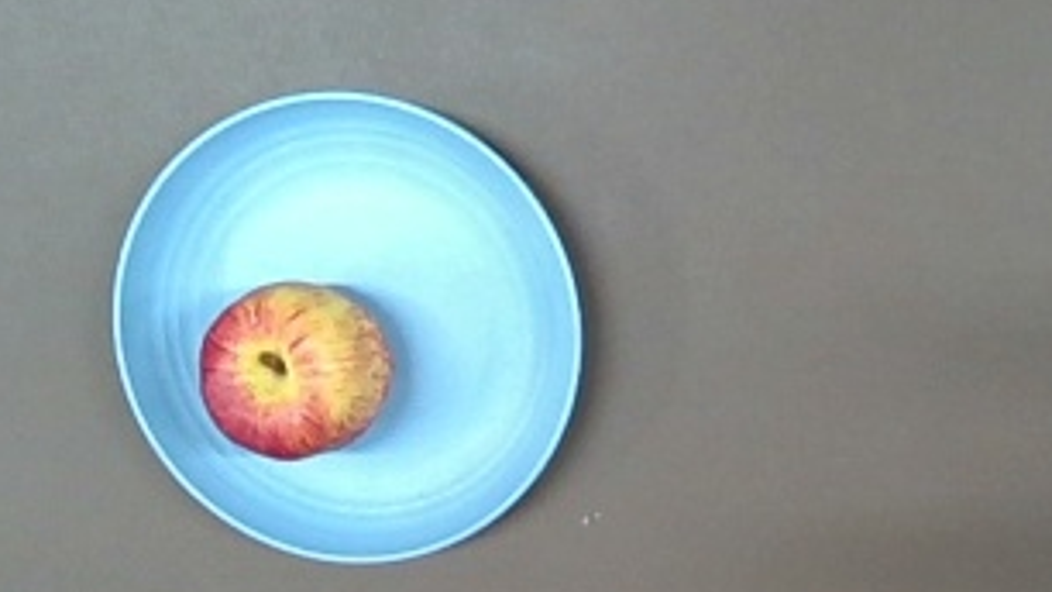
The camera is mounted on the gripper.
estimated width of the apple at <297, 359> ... 74 millimetres
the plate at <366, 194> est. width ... 198 millimetres
